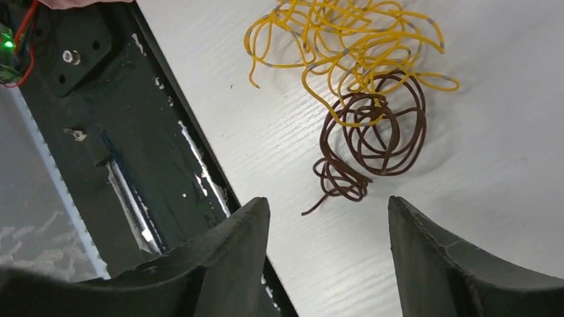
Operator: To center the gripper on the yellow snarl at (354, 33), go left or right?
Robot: right
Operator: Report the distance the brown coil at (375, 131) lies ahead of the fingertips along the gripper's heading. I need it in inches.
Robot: 2 inches
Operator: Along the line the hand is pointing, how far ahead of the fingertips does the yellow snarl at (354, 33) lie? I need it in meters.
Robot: 0.09 meters
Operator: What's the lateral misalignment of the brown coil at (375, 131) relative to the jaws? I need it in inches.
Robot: 1 inch to the right
